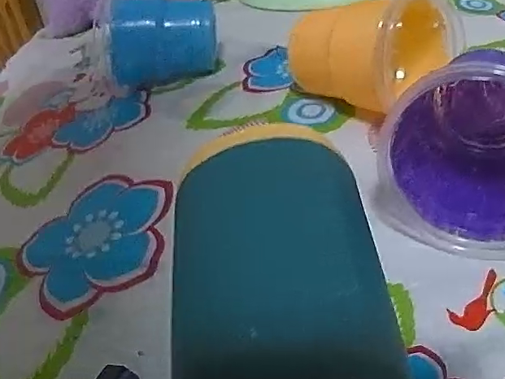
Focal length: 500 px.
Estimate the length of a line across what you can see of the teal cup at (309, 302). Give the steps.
Actual size ≈ 5.9 cm
Endpoints: (171, 329), (387, 287)
Apparent size = sqrt((387 - 171)^2 + (329 - 287)^2) = 220 px
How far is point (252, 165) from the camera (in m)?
0.157
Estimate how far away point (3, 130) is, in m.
0.335
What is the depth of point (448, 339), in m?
0.170
